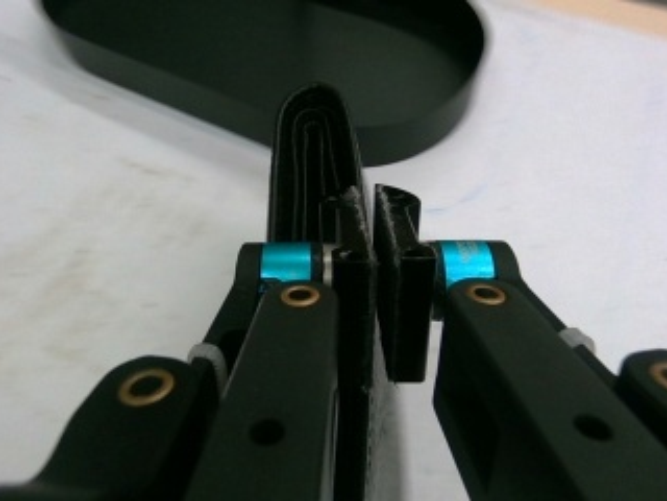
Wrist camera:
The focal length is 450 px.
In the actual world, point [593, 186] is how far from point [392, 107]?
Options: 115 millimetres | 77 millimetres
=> 115 millimetres
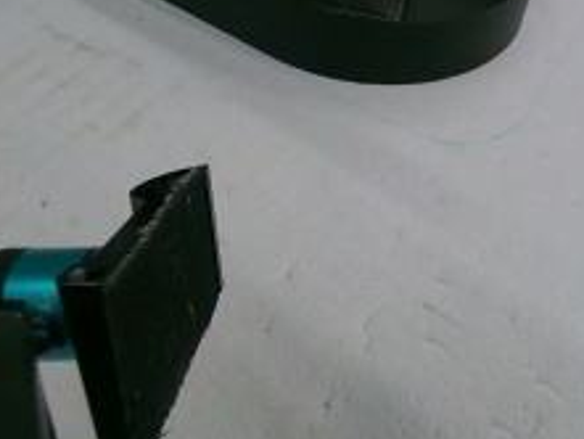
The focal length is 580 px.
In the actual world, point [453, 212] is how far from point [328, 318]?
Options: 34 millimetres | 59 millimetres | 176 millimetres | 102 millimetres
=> 59 millimetres
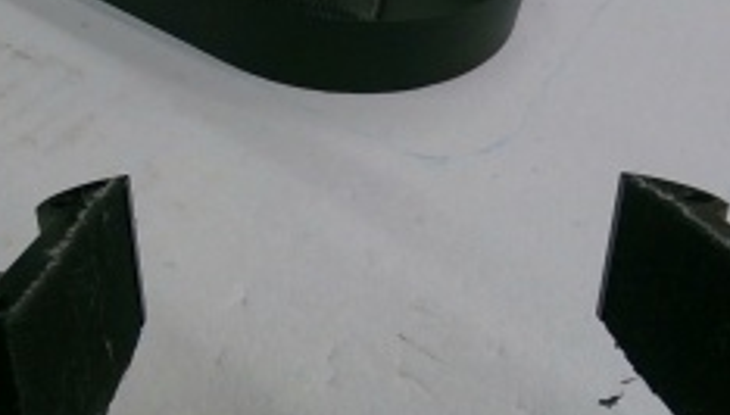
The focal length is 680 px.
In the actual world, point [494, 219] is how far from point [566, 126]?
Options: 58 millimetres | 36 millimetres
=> 58 millimetres
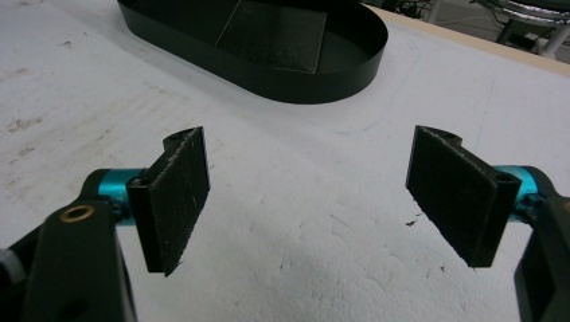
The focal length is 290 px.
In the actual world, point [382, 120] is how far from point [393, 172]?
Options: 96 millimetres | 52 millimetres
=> 52 millimetres
